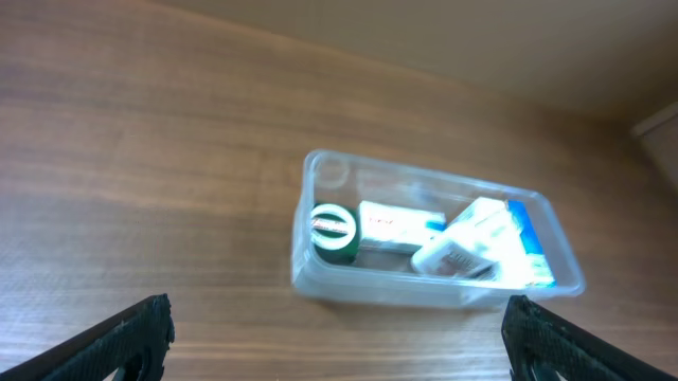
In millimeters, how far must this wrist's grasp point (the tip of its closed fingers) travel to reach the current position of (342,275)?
206

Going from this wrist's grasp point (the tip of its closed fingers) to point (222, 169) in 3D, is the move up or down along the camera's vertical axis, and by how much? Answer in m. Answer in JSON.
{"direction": "up", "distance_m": 0.060}

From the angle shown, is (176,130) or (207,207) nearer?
(207,207)

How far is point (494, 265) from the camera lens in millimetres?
367

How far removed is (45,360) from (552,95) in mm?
940

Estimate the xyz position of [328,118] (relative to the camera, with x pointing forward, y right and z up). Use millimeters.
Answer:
(534, -19, 114)

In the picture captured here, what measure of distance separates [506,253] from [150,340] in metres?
0.375

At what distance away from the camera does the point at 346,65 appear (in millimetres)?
631

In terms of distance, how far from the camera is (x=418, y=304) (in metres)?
0.396

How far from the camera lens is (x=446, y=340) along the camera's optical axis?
388 mm

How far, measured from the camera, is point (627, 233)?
0.626 m

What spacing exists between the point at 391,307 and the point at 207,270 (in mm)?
204

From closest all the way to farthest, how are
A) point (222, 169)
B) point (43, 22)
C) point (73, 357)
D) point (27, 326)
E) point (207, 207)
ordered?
point (73, 357)
point (27, 326)
point (207, 207)
point (222, 169)
point (43, 22)

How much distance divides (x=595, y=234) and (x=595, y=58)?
0.382 meters

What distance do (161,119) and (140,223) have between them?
0.150 metres

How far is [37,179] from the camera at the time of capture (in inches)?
13.43

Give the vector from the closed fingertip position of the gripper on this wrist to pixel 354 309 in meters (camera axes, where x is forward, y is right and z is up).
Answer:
(0.278, 0.015, -0.095)

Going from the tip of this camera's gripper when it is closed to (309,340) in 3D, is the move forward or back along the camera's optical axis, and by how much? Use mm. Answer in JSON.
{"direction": "forward", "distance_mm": 246}

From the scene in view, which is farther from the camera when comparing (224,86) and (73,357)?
(224,86)

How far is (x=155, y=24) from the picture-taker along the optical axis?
0.525 metres

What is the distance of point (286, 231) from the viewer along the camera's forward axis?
40.0cm

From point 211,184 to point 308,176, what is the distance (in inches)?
5.62

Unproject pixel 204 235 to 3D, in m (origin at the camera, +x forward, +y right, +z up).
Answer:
(0.365, -0.145, -0.047)

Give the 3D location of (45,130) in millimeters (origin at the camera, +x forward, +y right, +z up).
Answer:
(373, -325, 67)

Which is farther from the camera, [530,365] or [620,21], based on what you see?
[620,21]

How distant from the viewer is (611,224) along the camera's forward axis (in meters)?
0.624

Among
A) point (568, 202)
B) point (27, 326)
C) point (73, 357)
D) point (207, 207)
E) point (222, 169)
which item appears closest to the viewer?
point (73, 357)
